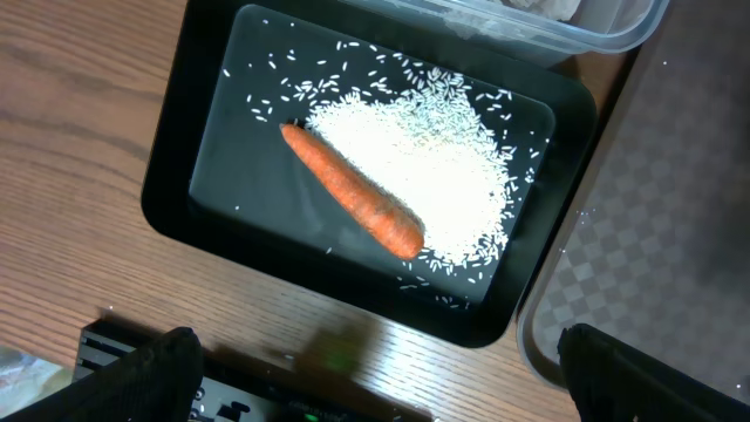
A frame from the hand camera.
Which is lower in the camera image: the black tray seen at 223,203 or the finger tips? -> The finger tips are lower in the camera image.
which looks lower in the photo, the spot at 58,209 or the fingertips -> The fingertips are lower in the photo.
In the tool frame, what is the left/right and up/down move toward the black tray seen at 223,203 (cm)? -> Go 12.3 cm left and 5.5 cm down.
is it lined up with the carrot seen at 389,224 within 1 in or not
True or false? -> false
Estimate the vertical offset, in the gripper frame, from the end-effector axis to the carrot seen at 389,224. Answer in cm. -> It's 5.3 cm down.
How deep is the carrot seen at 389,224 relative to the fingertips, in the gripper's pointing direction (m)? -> 0.165 m or so.
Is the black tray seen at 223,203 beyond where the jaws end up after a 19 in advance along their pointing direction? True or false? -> false
